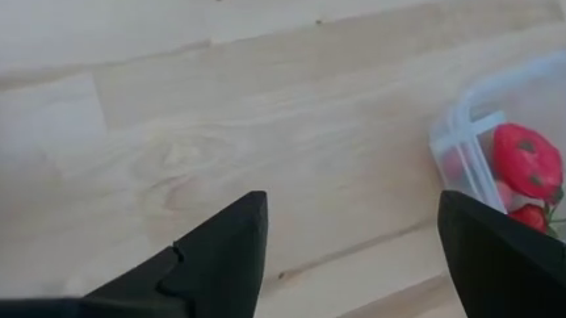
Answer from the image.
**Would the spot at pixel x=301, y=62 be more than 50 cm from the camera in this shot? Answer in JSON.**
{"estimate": false}

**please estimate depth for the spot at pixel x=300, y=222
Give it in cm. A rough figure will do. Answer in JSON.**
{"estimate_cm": 34}

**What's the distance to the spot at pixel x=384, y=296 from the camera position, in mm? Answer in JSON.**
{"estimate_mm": 345}

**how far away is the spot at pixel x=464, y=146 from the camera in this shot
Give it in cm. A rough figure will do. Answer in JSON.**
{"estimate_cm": 28}

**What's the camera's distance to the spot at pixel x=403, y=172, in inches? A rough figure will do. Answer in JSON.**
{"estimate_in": 14}

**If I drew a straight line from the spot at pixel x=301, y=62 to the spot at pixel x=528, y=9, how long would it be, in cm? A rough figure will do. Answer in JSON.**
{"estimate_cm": 24}

